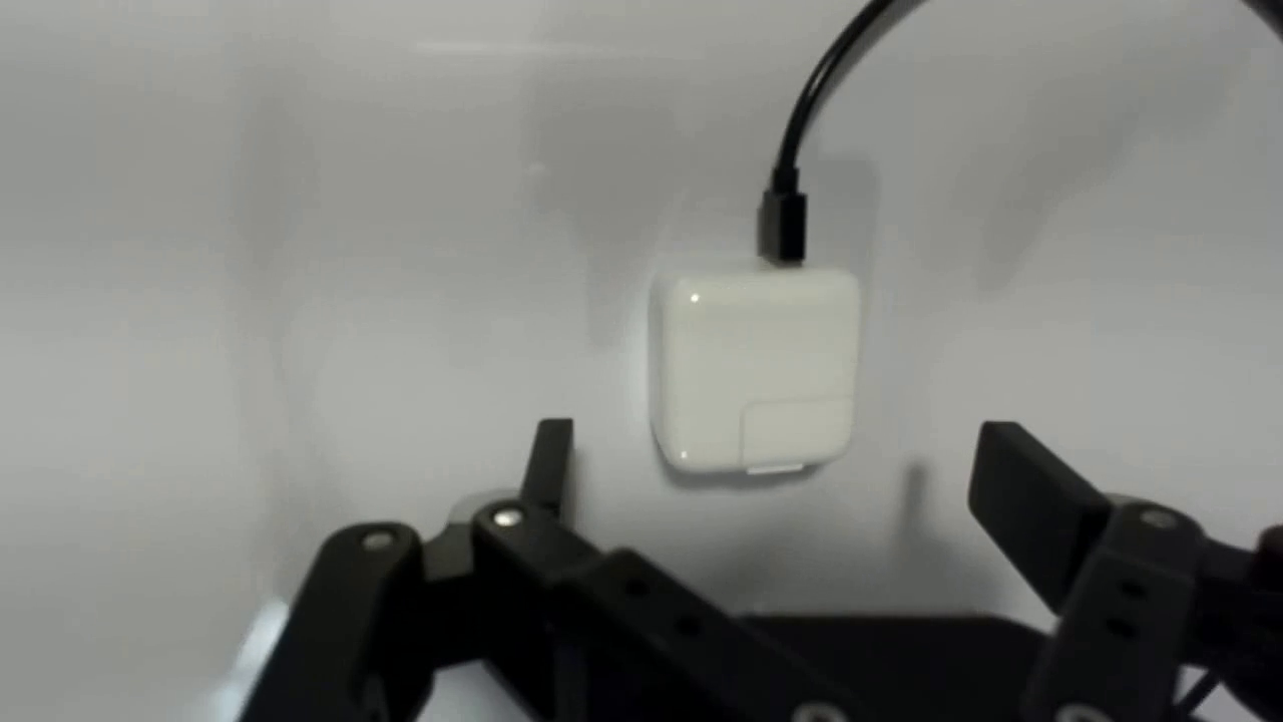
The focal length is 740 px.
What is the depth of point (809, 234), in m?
0.186
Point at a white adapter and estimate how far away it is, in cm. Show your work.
Position in the image: (755, 329)
Edge pixels: (754, 270), (754, 472)
Span in the image = 472 − 270 = 202 px
Physical span ≈ 4.7 cm
Distance from the camera = focal length × physical span / span in the image = 740 × 4.7 / 202 = 17.2 cm
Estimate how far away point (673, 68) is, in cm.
17.0
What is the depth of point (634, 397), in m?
0.193
